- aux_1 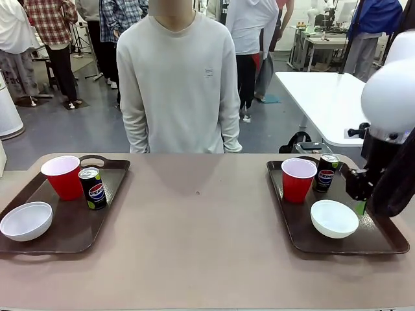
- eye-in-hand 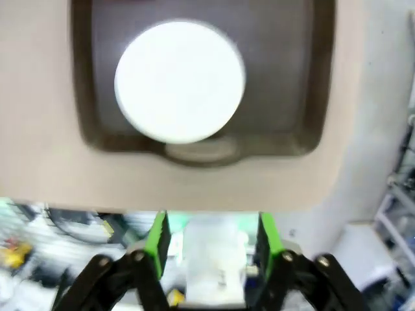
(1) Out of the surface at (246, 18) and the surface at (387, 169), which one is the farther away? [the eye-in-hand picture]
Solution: the surface at (387, 169)
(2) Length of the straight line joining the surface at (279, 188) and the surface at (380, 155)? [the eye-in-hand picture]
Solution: 59.9 in
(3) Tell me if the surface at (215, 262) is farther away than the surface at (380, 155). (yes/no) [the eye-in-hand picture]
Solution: no
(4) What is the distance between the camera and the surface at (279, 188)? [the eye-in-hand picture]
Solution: 13.3 in
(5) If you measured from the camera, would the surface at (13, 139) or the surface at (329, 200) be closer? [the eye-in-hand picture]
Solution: the surface at (13, 139)
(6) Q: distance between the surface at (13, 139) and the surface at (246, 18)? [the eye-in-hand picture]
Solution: 14.6 in
